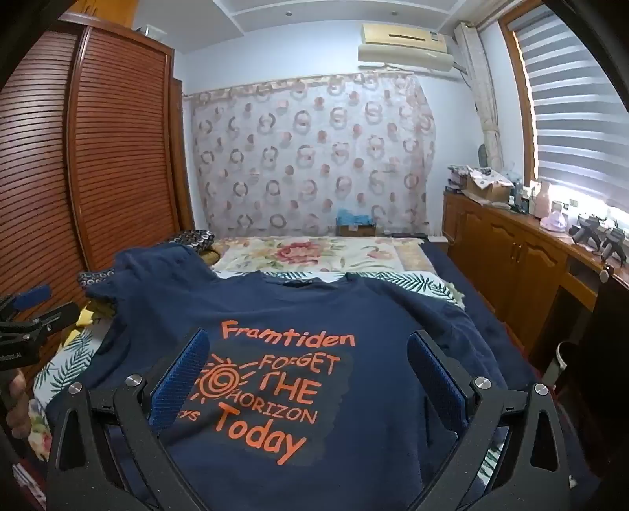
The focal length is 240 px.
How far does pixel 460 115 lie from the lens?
5.396ft

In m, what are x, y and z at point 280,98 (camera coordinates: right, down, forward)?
(-0.237, -1.457, 1.815)

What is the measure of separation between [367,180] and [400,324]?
193.1 centimetres

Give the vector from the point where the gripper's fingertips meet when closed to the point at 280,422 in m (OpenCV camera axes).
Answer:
(-0.026, 0.120, 0.067)

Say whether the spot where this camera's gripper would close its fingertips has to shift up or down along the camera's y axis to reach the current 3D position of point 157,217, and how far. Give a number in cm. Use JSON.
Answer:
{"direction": "up", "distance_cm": 27.8}

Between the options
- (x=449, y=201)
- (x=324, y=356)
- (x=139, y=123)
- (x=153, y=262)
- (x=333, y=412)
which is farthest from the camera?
(x=449, y=201)

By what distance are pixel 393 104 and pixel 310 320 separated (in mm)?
2143

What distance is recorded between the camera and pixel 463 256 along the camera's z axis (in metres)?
1.688

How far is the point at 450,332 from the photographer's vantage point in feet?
0.848

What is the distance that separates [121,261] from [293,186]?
1866mm

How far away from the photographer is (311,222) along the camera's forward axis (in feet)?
7.314

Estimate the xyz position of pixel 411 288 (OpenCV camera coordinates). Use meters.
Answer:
(0.193, 0.051, 0.415)

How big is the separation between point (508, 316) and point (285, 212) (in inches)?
78.14

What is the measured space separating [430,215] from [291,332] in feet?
7.125

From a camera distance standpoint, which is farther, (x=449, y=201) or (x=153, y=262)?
(x=449, y=201)

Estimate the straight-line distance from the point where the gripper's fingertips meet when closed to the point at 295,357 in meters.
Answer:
0.177

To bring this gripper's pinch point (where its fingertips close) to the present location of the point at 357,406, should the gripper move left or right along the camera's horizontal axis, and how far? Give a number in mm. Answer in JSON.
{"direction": "right", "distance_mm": 49}

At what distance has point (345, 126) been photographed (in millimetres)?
1871

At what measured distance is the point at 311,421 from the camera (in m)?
0.195

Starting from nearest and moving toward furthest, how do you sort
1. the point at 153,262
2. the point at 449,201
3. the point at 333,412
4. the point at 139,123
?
1. the point at 333,412
2. the point at 153,262
3. the point at 139,123
4. the point at 449,201

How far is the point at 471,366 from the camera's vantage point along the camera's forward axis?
208 millimetres

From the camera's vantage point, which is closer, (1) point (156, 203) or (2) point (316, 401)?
(2) point (316, 401)

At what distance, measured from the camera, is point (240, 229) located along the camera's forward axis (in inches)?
91.72

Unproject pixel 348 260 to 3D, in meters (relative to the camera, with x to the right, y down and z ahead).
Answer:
(0.214, -0.005, 1.239)

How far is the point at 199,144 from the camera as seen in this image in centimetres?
202.8

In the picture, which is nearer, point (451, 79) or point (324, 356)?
point (324, 356)

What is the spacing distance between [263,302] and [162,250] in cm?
23.5
